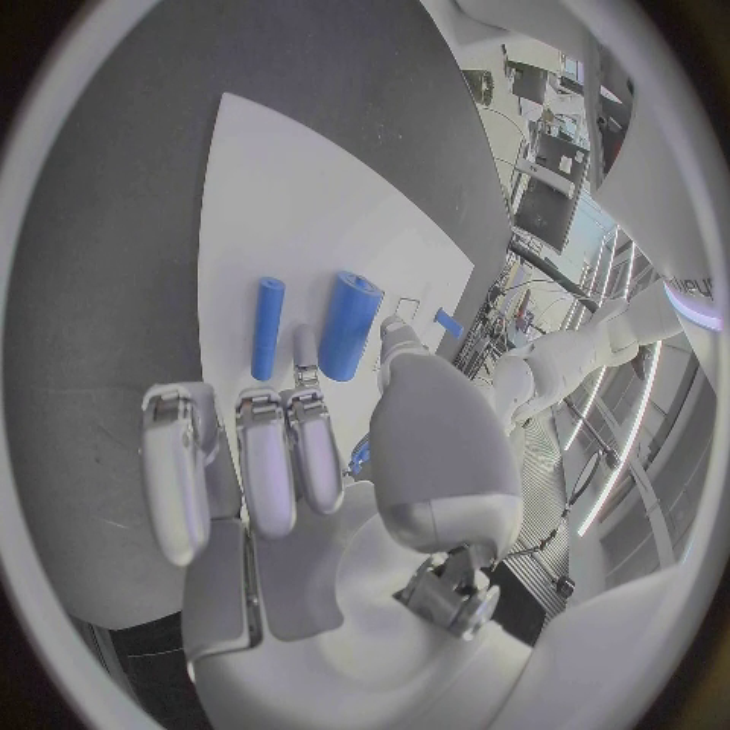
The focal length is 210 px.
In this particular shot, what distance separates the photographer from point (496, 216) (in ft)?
0.98

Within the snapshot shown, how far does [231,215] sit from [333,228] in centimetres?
6.2

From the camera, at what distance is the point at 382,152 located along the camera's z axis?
11.1 centimetres

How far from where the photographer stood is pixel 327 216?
0.366 feet

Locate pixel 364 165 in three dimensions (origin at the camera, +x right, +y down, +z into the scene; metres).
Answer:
(0.004, -0.102, 0.108)

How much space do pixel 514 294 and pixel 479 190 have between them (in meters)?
0.67

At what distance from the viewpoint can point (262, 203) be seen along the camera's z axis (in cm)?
8.4

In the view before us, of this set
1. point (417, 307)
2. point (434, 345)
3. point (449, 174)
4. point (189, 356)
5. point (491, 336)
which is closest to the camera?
point (189, 356)

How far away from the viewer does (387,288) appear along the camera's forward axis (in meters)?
0.18

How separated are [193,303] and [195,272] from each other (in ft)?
0.04

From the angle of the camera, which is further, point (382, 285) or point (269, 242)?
point (382, 285)

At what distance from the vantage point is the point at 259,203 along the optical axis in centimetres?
8.3

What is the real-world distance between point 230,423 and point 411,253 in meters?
0.20

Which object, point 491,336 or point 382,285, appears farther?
point 491,336

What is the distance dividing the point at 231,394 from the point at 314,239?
98 millimetres

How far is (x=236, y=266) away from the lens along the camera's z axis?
0.09 meters

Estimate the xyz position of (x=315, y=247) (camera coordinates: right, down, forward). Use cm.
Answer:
(-2.6, -5.7, 11.7)

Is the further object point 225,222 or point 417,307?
point 417,307

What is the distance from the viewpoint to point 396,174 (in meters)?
0.13

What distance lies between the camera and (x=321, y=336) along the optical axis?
0.15 metres

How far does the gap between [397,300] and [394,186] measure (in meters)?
0.09

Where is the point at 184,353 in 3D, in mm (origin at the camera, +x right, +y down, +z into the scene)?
(-100, -5, 93)

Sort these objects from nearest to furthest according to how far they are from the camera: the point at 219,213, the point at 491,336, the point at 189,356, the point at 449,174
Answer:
the point at 219,213 < the point at 189,356 < the point at 449,174 < the point at 491,336
